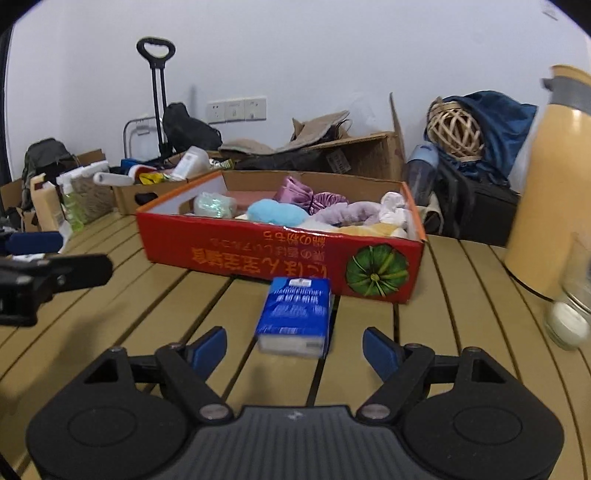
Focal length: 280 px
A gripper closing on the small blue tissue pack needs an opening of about 5.3 centimetres.
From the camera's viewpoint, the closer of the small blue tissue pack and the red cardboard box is the small blue tissue pack.
